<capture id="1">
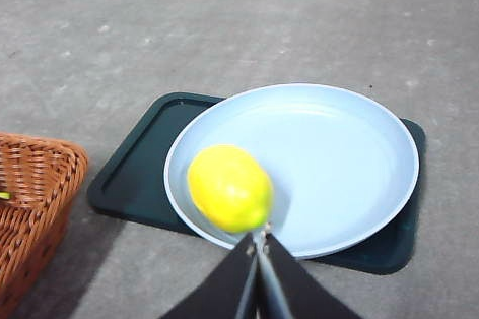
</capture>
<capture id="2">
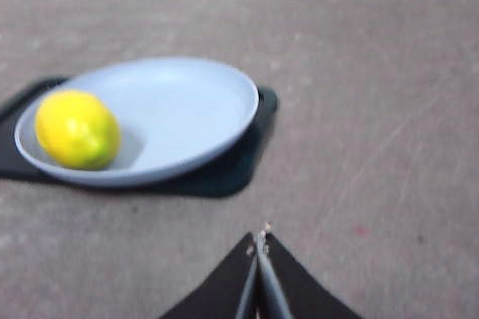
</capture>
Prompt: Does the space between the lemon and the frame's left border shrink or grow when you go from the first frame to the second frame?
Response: shrink

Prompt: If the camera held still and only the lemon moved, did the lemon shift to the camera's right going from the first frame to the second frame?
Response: no

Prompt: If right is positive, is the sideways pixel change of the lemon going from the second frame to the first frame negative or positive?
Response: positive

